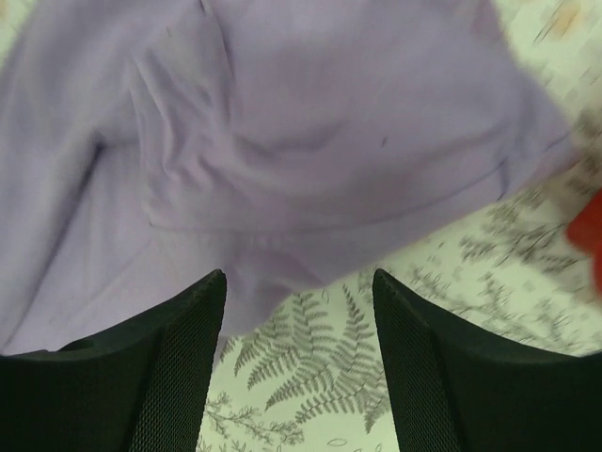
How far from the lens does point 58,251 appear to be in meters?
0.255

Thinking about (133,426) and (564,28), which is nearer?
(133,426)

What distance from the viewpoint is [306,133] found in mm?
208

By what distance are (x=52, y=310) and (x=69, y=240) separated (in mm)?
56

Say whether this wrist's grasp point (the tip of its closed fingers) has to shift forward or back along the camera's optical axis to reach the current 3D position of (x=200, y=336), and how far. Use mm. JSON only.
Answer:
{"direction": "back", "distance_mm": 34}

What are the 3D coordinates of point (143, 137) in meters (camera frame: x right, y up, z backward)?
(-0.098, 0.058, -0.228)

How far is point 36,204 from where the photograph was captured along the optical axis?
253 mm

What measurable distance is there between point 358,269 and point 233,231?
79 mm

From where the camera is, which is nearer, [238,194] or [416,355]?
[416,355]

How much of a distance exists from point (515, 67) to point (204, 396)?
187 mm

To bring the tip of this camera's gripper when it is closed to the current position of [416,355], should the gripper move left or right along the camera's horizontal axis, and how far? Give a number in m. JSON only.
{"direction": "right", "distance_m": 0.031}

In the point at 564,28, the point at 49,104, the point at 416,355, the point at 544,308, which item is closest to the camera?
the point at 416,355

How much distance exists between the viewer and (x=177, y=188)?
9.02 inches

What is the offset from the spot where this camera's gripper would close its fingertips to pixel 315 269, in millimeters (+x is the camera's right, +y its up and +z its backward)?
(10, -4, -69)

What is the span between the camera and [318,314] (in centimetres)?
22.5

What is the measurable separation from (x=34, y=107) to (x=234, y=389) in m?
0.228

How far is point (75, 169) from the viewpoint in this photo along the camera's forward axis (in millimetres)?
242

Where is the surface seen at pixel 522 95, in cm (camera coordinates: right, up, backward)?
(9.8, 6.0, -16.2)

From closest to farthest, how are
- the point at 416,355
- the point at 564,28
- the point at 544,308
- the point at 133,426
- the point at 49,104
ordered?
the point at 133,426 → the point at 416,355 → the point at 564,28 → the point at 544,308 → the point at 49,104

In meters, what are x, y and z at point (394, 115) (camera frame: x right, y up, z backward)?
(0.049, 0.060, -0.194)

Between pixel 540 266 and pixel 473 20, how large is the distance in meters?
0.129

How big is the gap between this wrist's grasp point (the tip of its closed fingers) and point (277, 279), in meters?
0.074

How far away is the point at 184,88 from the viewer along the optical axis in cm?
21.8

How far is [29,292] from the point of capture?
265 mm

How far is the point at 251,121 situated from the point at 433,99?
9.9cm

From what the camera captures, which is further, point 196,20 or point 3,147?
point 3,147

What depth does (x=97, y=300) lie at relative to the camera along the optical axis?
255mm
